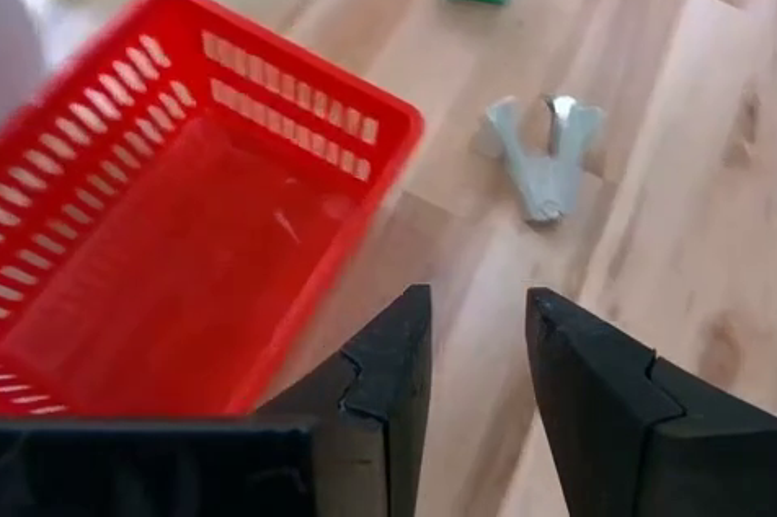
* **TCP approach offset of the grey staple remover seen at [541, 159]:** 0.156 m
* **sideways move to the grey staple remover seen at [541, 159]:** 0.041 m to the right
